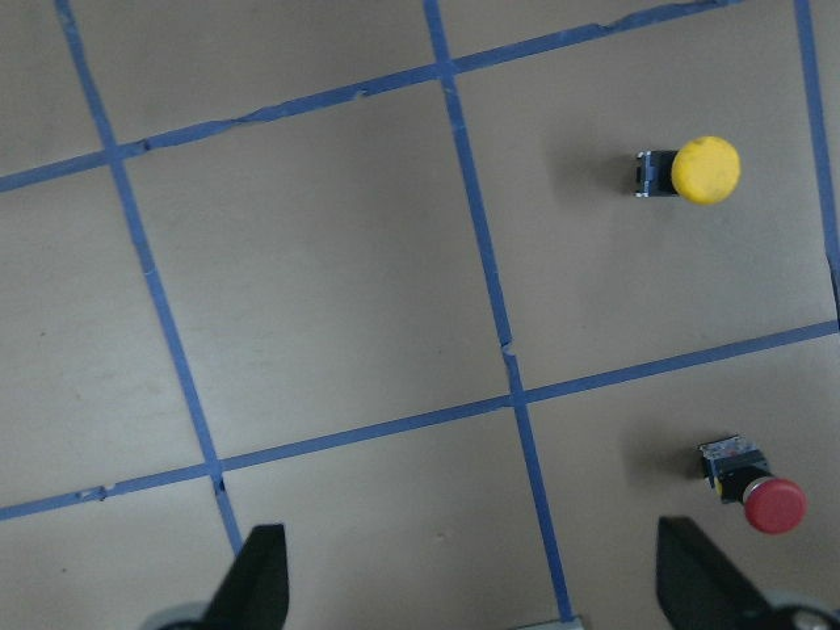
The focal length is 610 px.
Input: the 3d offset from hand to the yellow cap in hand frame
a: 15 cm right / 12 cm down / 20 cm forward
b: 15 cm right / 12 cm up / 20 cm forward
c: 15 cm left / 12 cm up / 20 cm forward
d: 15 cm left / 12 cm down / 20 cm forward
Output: b
